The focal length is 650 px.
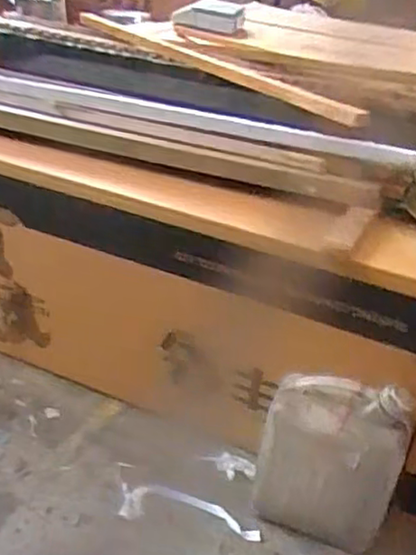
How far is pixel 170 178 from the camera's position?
1.073 meters

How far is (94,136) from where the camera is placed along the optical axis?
112.0 cm

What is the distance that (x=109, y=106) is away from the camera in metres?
1.130

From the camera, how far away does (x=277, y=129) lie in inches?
41.78

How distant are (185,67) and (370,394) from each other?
74.7 cm

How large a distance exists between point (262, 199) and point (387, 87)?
60.5 centimetres

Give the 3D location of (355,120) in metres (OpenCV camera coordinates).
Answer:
(0.229, -0.241, 1.026)

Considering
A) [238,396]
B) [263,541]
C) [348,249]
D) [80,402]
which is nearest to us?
[348,249]

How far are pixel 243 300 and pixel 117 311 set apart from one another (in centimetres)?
24.8

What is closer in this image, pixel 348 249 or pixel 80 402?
pixel 348 249

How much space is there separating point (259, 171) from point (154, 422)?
0.487 metres

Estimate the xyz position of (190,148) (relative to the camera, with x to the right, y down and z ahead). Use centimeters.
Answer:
(-2.9, -20.9, 108.0)

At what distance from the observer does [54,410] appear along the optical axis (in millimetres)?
1183

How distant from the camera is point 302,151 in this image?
3.420 ft

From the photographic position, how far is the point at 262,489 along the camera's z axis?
0.963 metres

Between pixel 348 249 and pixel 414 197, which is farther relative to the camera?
pixel 414 197

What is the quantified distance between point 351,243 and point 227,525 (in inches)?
18.94

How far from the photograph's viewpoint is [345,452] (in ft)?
2.855

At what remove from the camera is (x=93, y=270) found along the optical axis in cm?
110.7

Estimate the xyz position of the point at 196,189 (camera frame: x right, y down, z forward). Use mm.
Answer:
(-18, -140, 1059)

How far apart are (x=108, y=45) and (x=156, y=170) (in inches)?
19.10

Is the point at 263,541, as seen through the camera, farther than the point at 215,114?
No

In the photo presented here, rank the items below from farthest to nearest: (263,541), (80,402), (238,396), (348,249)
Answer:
(80,402)
(238,396)
(263,541)
(348,249)
